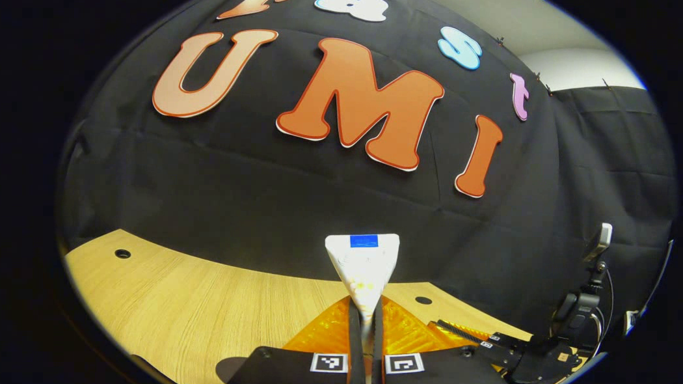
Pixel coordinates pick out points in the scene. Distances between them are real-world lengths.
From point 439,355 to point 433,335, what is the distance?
2.3 cm

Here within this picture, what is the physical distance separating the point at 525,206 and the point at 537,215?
0.14 m

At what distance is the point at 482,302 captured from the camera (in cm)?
63.8

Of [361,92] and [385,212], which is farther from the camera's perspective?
[385,212]

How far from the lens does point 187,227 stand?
42.7 centimetres

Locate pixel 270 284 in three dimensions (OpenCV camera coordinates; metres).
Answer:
(-0.189, 0.260, 0.462)

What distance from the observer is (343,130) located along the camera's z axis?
18.30 inches

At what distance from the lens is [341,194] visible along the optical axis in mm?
507

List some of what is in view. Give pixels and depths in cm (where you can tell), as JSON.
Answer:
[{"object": "wooden table", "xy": [177, 298]}, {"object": "white toothpaste", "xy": [363, 269], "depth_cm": 11.7}, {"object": "black stand", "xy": [594, 281]}]

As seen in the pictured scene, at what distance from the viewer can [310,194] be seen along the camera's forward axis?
489 mm

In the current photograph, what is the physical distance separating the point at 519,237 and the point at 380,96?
865 millimetres

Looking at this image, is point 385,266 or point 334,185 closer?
point 385,266

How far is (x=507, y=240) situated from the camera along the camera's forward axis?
0.64m

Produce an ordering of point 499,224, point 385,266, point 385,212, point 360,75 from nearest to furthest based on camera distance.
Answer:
point 385,266 < point 360,75 < point 385,212 < point 499,224

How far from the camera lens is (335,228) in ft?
1.73

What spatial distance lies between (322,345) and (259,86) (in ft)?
1.66

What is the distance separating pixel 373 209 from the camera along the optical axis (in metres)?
0.54

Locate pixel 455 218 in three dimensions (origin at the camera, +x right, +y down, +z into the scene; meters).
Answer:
(0.361, 0.092, 0.589)
